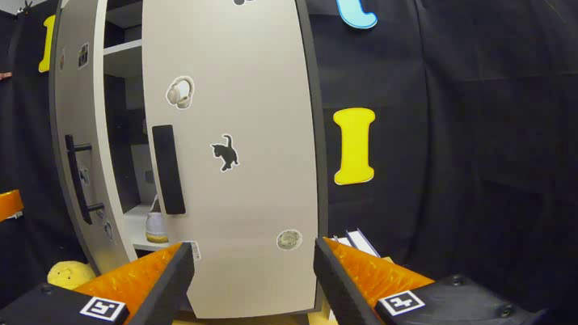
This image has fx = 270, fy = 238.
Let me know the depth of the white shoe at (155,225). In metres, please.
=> 0.470 metres
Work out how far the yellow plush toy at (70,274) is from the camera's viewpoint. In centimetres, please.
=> 55.9 centimetres
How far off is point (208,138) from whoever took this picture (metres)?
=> 0.369 metres
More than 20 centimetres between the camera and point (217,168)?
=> Yes
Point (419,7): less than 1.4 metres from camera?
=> Yes
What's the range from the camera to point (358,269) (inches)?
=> 4.5 inches
